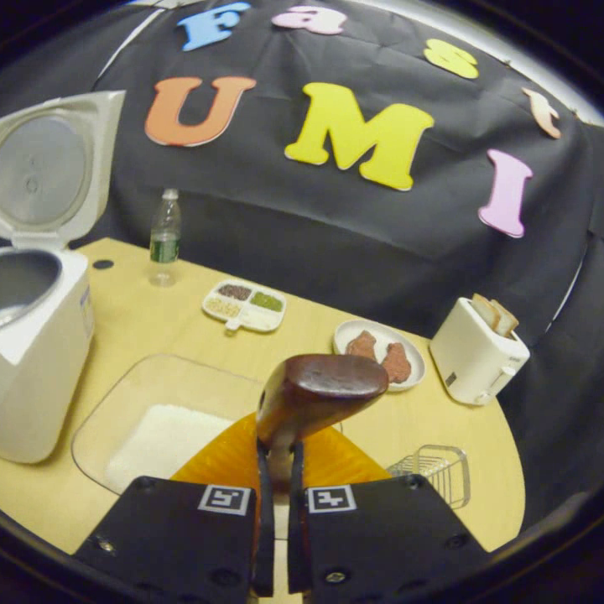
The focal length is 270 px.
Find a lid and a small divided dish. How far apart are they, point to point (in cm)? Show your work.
Lid: at (71, 169), depth ≈ 21.4 cm
Small divided dish: at (247, 304), depth ≈ 55.4 cm
Gap across the image ≈ 26.9 cm
Depth gap = 55.4 − 21.4 = 34.0 cm
Distance = √(gap across the image² + depth gap²) = √(26.9² + 34.0²) = 43.4 cm
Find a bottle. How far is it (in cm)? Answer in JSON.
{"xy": [168, 216], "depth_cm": 47.4}
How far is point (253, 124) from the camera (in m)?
0.569
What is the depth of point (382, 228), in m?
0.654
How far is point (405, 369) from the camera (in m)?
0.465
